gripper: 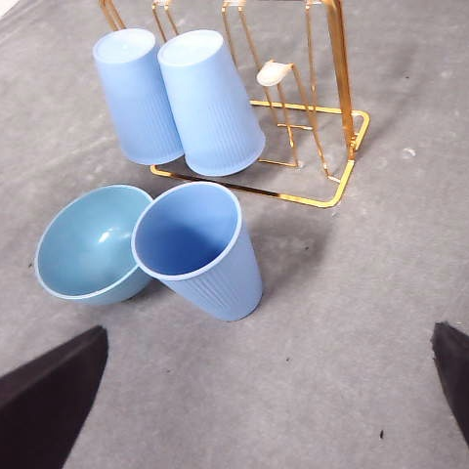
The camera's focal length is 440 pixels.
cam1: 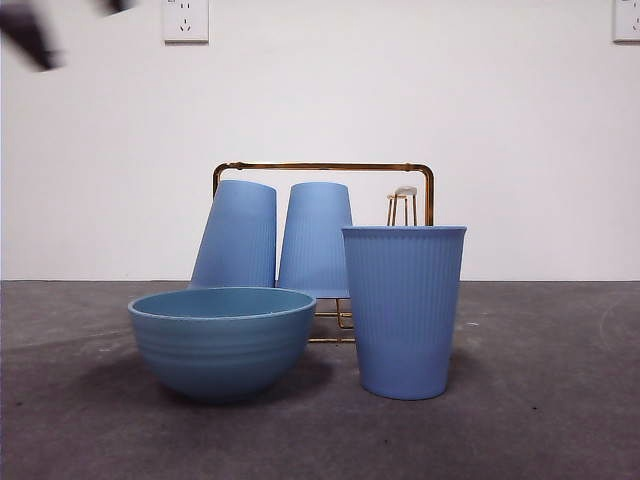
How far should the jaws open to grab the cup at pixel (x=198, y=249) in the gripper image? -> 10.8cm
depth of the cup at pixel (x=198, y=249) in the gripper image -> 37.2cm
